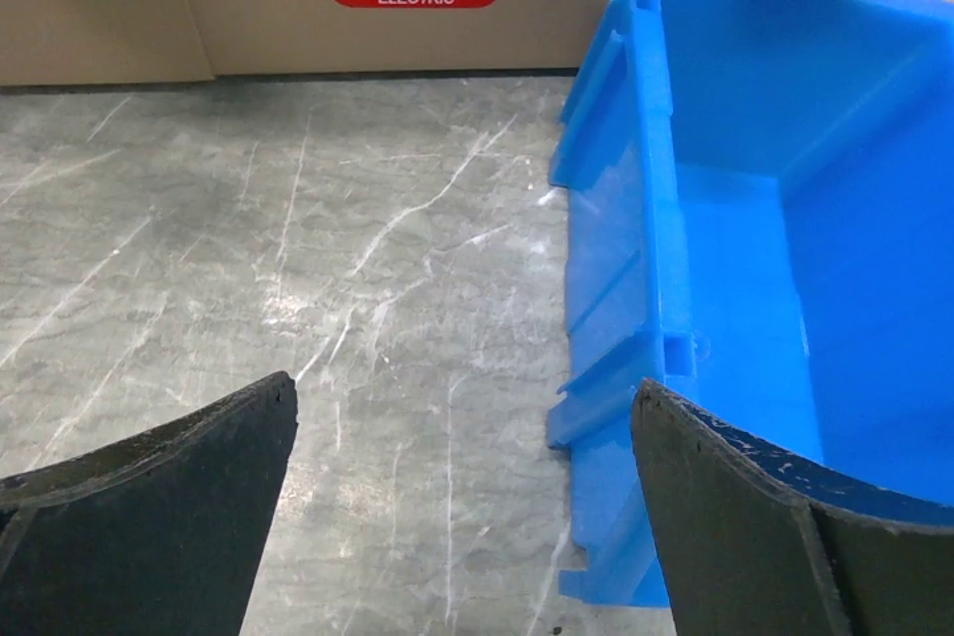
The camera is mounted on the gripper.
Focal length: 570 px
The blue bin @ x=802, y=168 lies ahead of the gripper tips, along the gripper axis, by 7 inches.
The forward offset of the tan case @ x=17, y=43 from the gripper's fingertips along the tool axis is 6 inches.
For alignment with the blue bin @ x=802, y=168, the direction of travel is right.
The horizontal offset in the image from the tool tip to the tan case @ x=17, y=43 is 7 inches left.
